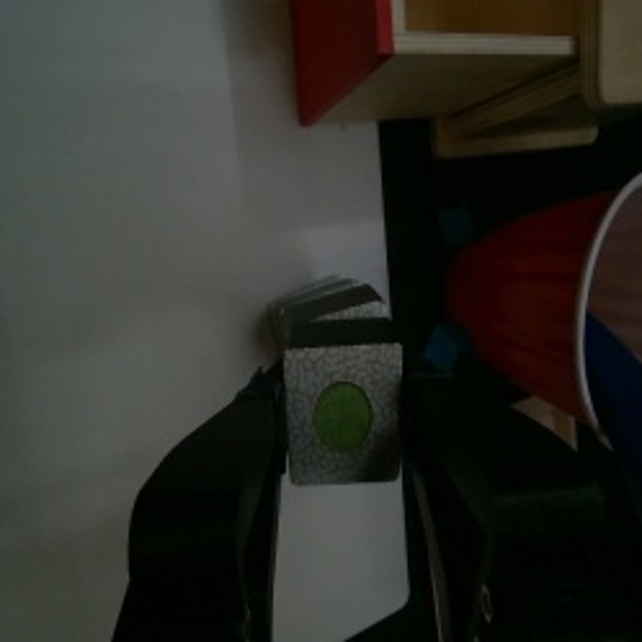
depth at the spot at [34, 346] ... 180 millimeters
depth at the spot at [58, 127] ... 176 millimeters
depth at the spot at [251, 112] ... 208 millimeters
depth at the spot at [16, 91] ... 169 millimeters
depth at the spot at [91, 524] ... 197 millimeters
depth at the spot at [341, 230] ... 236 millimeters
